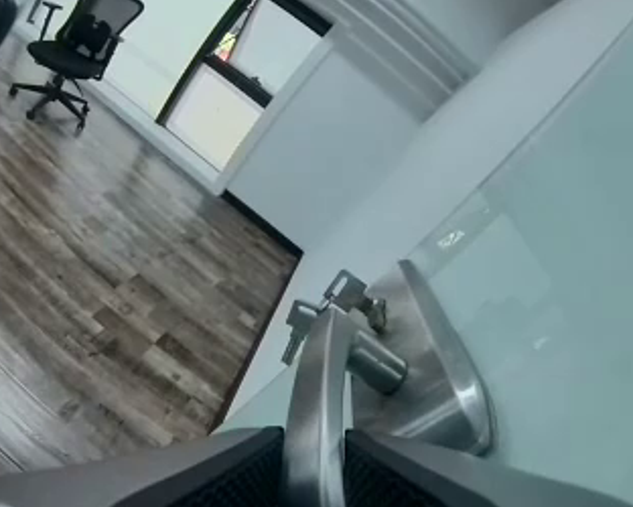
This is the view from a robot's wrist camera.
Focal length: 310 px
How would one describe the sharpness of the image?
The image is somewhat soft, with fine details appearing slightly smeared.

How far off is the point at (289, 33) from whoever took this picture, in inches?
90in

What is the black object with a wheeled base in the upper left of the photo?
An office chair

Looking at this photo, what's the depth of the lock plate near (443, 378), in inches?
5in

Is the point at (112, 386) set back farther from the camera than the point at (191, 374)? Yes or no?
no

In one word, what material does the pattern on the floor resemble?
Wood

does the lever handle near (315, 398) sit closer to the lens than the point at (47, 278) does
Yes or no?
yes

